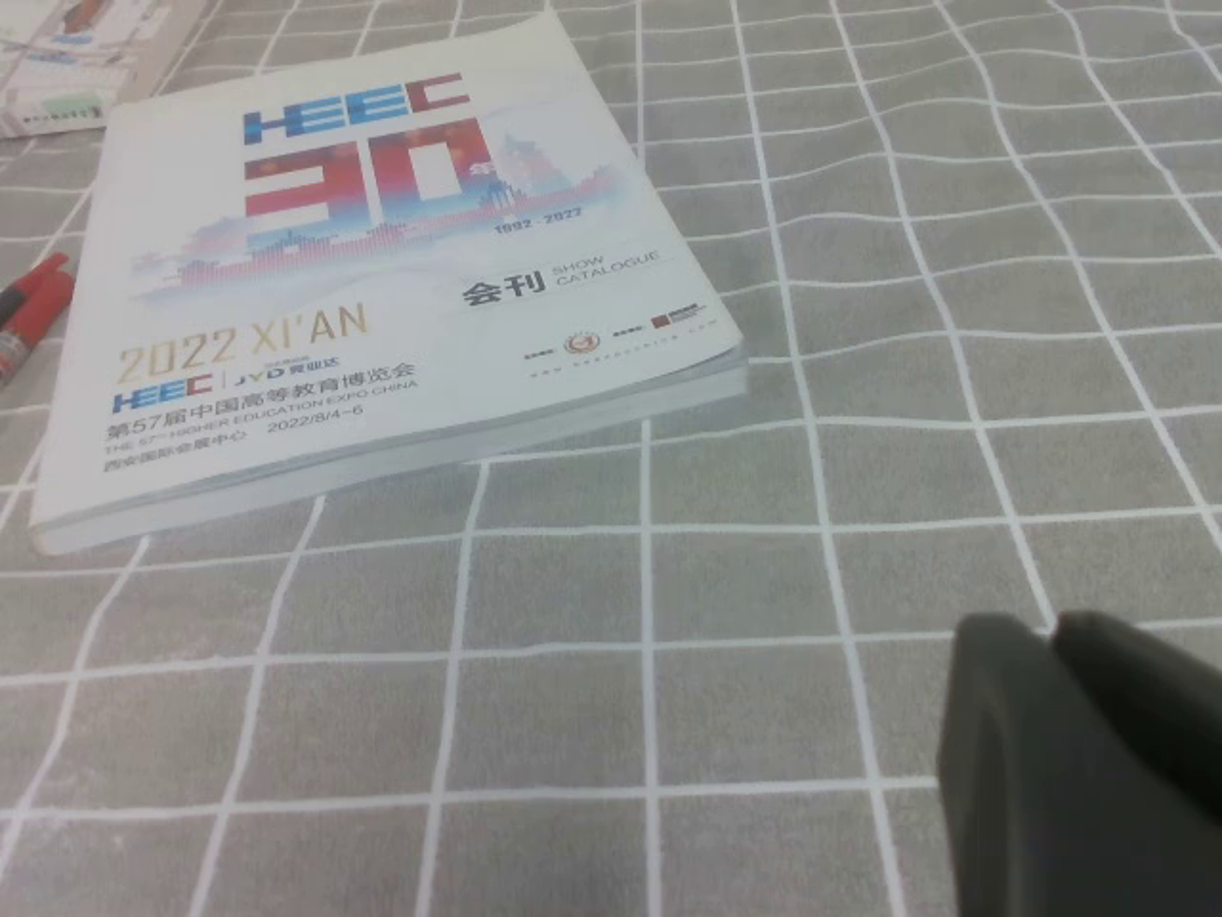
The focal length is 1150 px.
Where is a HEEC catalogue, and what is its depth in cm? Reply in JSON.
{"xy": [382, 289], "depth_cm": 37.3}
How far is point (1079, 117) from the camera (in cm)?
42.8
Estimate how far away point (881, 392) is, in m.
0.330
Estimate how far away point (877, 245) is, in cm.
38.3
